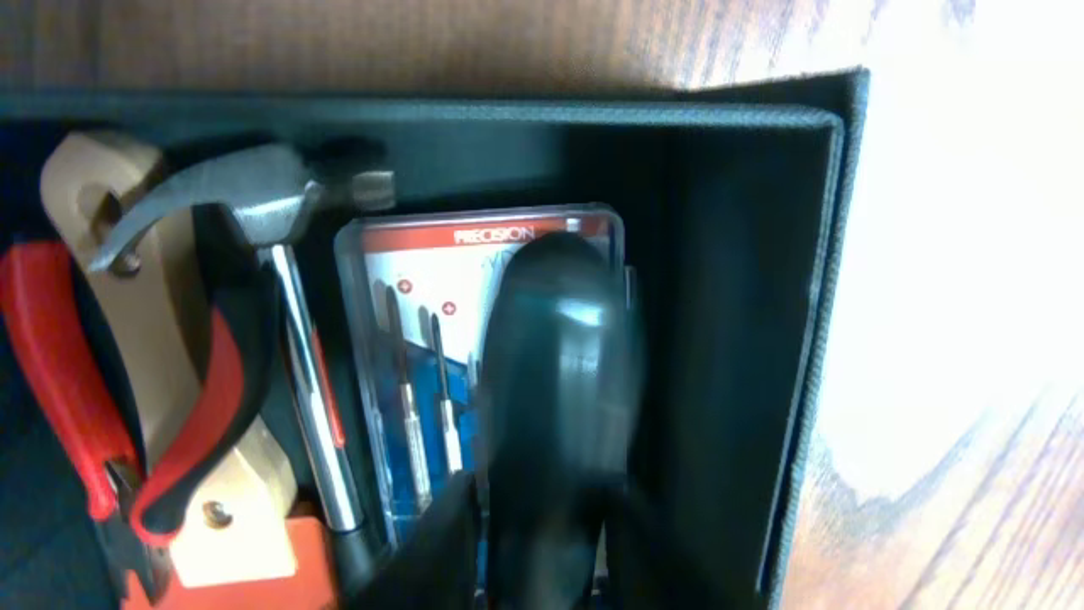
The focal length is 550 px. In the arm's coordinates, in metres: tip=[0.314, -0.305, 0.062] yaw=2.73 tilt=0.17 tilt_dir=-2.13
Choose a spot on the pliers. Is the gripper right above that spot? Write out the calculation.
Pliers: pixel (138, 499)
Going straight down, the gripper lands at: (539, 500)
Error right in the picture ~ -0.101 m
Error up in the picture ~ -0.029 m
Picture right, in the arm's axes = (cos(yaw), sin(yaw)) = (cos(2.73), sin(2.73)) = (-0.916, 0.400)
Picture up, in the arm's axes = (-sin(yaw), cos(yaw)) = (-0.400, -0.916)
Move = error right * picture right + error up * picture up = -0.101 * (-0.916, 0.400) + (-0.029) * (-0.400, -0.916) = (0.104, -0.014) m
Goal = tip + move = (0.314, -0.305) + (0.104, -0.014) = (0.418, -0.319) m
Length of the move = sqrt(0.104**2 + (-0.014)**2) = 0.105 m
Lined up (within 0.02 m)? 0.105 >= 0.02, so no
